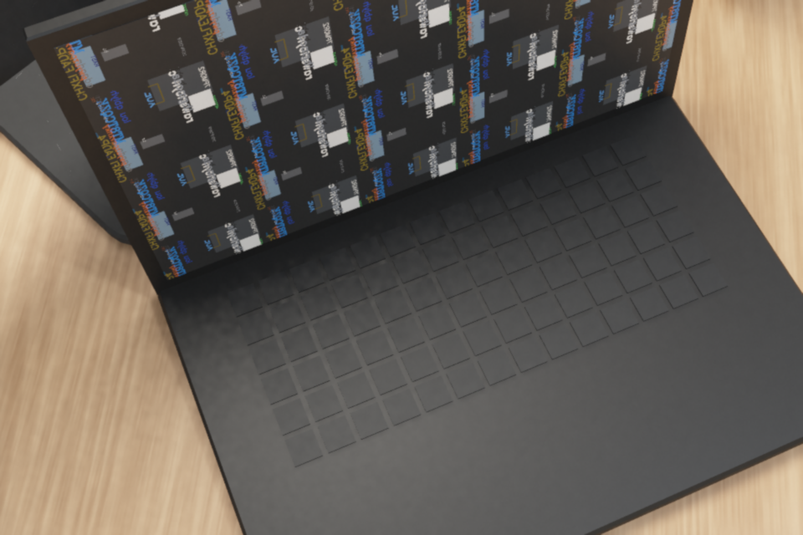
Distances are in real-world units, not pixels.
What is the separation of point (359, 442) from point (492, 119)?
0.197m

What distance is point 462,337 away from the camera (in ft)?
1.973

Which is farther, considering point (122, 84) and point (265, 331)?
point (265, 331)

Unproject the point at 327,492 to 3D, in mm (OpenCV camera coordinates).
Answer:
(-39, 118, 564)

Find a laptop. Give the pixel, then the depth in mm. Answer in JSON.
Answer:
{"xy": [437, 256], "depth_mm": 623}

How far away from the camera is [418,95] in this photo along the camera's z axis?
57.2cm

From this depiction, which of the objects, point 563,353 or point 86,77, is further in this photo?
point 563,353

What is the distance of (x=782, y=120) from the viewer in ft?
2.210

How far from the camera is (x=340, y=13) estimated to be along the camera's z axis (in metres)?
0.503

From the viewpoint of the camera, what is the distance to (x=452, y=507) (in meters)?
0.559

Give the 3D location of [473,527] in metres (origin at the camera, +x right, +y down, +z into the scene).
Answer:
(0.037, 0.134, 0.554)

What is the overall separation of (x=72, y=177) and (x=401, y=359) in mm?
236

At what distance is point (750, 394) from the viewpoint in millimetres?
582

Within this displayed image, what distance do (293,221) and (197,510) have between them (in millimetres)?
169

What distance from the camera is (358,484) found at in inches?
22.28

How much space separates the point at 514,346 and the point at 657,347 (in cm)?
7.9

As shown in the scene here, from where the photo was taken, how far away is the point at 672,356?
1.946ft

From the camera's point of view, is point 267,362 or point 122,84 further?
point 267,362
